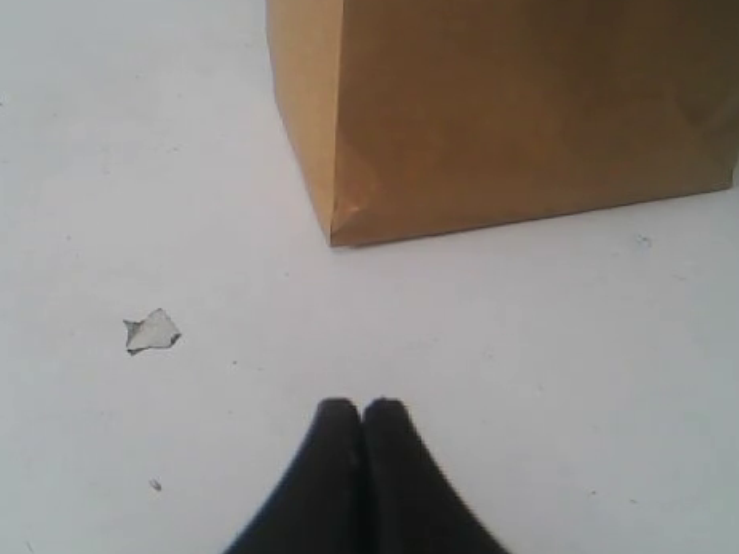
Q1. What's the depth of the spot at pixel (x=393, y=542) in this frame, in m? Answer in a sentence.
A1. Measured from the camera, the spot at pixel (x=393, y=542) is 0.080m away.

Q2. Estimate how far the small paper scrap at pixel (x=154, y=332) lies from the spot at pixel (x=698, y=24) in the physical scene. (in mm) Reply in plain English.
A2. Straight-line distance, the spot at pixel (x=698, y=24) to the small paper scrap at pixel (x=154, y=332): 244mm.

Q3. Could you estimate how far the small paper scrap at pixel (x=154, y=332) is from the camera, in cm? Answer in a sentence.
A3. The distance between the lens and the small paper scrap at pixel (x=154, y=332) is 30.5cm.

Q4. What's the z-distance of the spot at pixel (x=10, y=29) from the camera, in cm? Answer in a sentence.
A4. Measured from the camera, the spot at pixel (x=10, y=29) is 47.6cm away.

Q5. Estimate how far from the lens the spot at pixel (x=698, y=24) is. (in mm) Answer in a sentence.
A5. The distance between the lens and the spot at pixel (x=698, y=24) is 310mm.

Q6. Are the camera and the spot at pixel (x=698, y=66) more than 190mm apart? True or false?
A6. True

